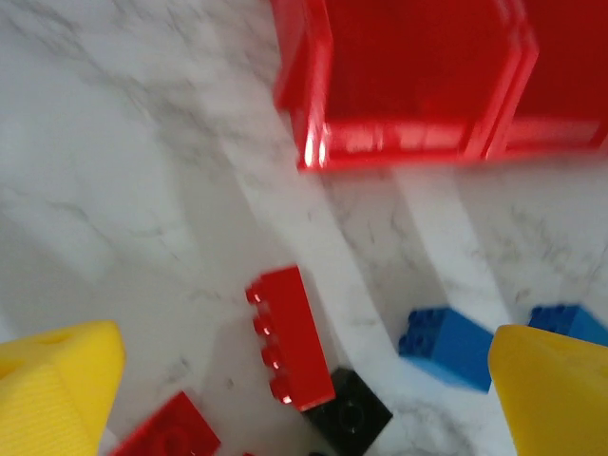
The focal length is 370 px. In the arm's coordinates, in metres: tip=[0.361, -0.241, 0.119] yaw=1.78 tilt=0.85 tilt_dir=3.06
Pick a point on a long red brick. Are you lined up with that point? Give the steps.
Long red brick: pixel (290, 336)
Going straight down, the gripper lands at: (241, 338)
Offset right in the picture: about 0.018 m
Offset up in the picture: about 0.001 m
Picture right, in the arm's axes = (cos(yaw), sin(yaw)) = (cos(1.78), sin(1.78)) = (-0.208, 0.978)
Picture up, in the arm's axes = (-sin(yaw), cos(yaw)) = (-0.978, -0.208)
Move = offset right * picture right + offset up * picture up = 0.018 * (-0.208, 0.978) + 0.001 * (-0.978, -0.208) = (-0.005, 0.017) m
New position = tip + move = (0.361, -0.241) + (-0.005, 0.017) = (0.356, -0.224) m
Length of the move = sqrt((-0.005)^2 + 0.017^2) = 0.018 m
Lined up (within 0.02 m)? 0.018 < 0.02, so yes
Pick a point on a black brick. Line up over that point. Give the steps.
Black brick: pixel (351, 413)
Going straight down, the gripper lands at: (241, 338)
Offset right in the picture: about 0.052 m
Offset up in the picture: about -0.035 m
Picture right, in the arm's axes = (cos(yaw), sin(yaw)) = (cos(1.78), sin(1.78)) = (-0.208, 0.978)
Picture up, in the arm's axes = (-sin(yaw), cos(yaw)) = (-0.978, -0.208)
Move = offset right * picture right + offset up * picture up = 0.052 * (-0.208, 0.978) + (-0.035) * (-0.978, -0.208) = (0.023, 0.058) m
New position = tip + move = (0.361, -0.241) + (0.023, 0.058) = (0.384, -0.183) m
Length of the move = sqrt(0.023^2 + 0.058^2) = 0.062 m
Lined up already (within 0.02 m)? 0.062 >= 0.02, so no
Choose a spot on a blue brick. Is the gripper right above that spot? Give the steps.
Blue brick: pixel (442, 347)
Going straight down, the gripper lands at: (241, 338)
Offset right in the picture: about 0.099 m
Offset up in the picture: about -0.004 m
Picture right, in the arm's axes = (cos(yaw), sin(yaw)) = (cos(1.78), sin(1.78)) = (-0.208, 0.978)
Picture up, in the arm's axes = (-sin(yaw), cos(yaw)) = (-0.978, -0.208)
Move = offset right * picture right + offset up * picture up = 0.099 * (-0.208, 0.978) + (-0.004) * (-0.978, -0.208) = (-0.017, 0.098) m
New position = tip + move = (0.361, -0.241) + (-0.017, 0.098) = (0.344, -0.143) m
Length of the move = sqrt((-0.017)^2 + 0.098^2) = 0.099 m
Lined up (within 0.02 m)? 0.099 >= 0.02, so no
